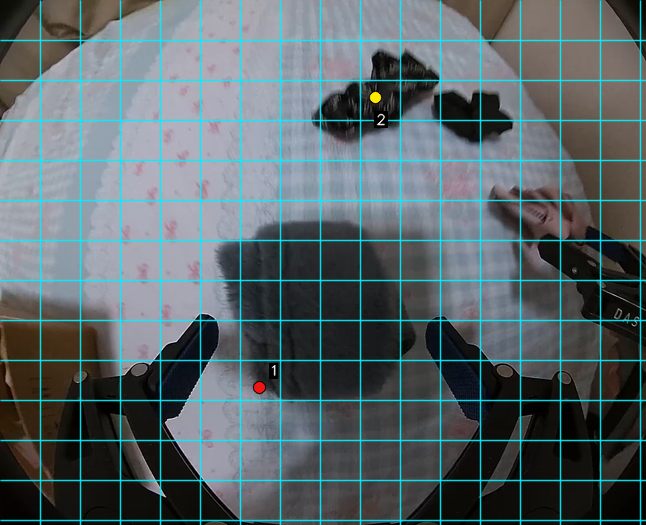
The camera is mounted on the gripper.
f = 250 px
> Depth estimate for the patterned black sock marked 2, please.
17.6 cm
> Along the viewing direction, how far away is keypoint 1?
14.2 cm
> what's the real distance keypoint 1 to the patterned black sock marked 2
23.7 cm
